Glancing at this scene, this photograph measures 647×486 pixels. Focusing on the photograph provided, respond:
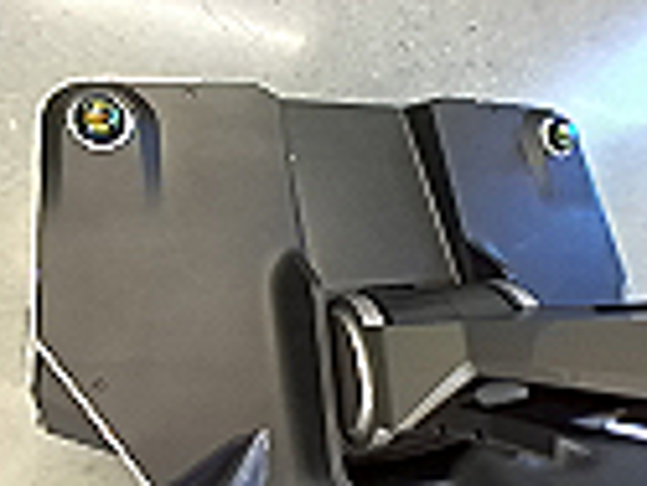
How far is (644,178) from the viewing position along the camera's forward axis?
112.8cm

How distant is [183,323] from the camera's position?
405 mm

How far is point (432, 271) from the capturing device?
1.744 feet

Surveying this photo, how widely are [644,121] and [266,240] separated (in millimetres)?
1124

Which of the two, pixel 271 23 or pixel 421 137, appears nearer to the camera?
pixel 421 137

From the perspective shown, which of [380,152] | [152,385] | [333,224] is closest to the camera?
[152,385]

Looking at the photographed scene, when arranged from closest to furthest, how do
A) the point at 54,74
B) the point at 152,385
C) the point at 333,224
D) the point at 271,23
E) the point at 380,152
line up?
the point at 152,385
the point at 333,224
the point at 380,152
the point at 54,74
the point at 271,23

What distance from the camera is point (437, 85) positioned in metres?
0.955

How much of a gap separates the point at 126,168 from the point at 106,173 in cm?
1.8

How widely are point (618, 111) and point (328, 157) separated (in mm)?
913

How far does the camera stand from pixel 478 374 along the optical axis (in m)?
0.289

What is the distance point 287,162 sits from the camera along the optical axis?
1.581 feet

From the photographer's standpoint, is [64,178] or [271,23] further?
[271,23]

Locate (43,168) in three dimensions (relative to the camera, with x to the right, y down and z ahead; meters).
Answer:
(-0.241, -0.065, 0.409)

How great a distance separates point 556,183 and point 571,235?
0.069m

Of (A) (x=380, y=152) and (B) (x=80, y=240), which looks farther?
(A) (x=380, y=152)

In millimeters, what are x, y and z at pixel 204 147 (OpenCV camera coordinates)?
(-116, -94, 461)

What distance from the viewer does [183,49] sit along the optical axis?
788 mm

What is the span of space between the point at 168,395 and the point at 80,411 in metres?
0.068

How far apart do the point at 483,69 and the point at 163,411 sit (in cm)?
91.7

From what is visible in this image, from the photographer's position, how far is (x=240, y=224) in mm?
445

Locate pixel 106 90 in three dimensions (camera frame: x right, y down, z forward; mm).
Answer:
(-199, -140, 434)

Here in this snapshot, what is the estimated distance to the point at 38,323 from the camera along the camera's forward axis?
14.89 inches
